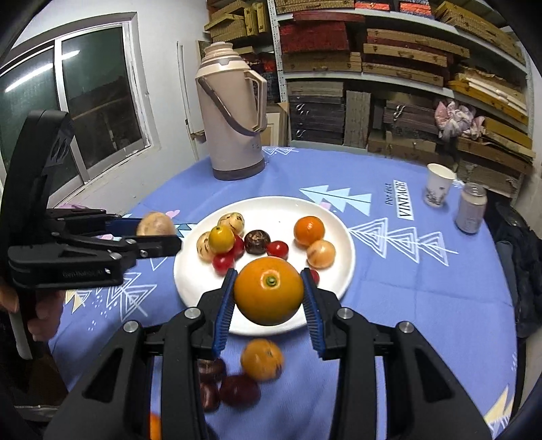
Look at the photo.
Which has more distance from the camera: the orange @ (269, 290) or the white plate @ (274, 210)?
=> white plate
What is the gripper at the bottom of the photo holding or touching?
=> A round orange fruit
depth from camera for the surface at (118, 177)
Measure in cm. A rough figure will do.
=> 108
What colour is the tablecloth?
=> The tablecloth is blue.
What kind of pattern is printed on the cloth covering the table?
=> White geometric line shapes, including triangles
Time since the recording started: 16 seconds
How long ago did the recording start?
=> 16 seconds ago
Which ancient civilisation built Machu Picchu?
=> Machu Picchu was built by the Inca.
